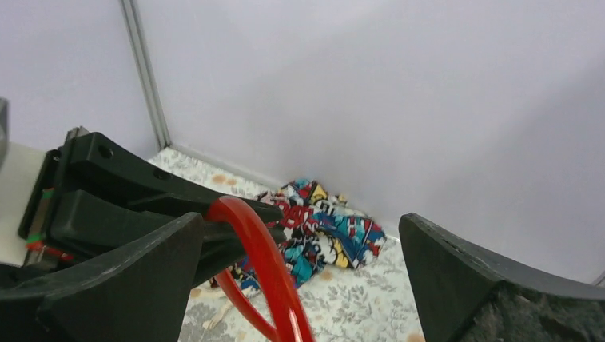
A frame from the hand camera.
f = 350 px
Measured from the camera, the spot at pixel (x=369, y=95) is 71.0 cm away.
Measured from the camera, the farther of the spot at pixel (x=324, y=168) and the spot at pixel (x=392, y=321) is the spot at pixel (x=324, y=168).
The difference in camera distance, the spot at pixel (x=167, y=19) minus the spot at pixel (x=552, y=93), is 29.0 cm.
The distance between the lens and the spot at pixel (x=184, y=168) is 101.5 cm.
The spot at pixel (x=273, y=292) lies at roughly 11.8 cm from the camera.
Between the spot at pixel (x=184, y=168) and the spot at pixel (x=392, y=321), the distance is 69.7 cm.
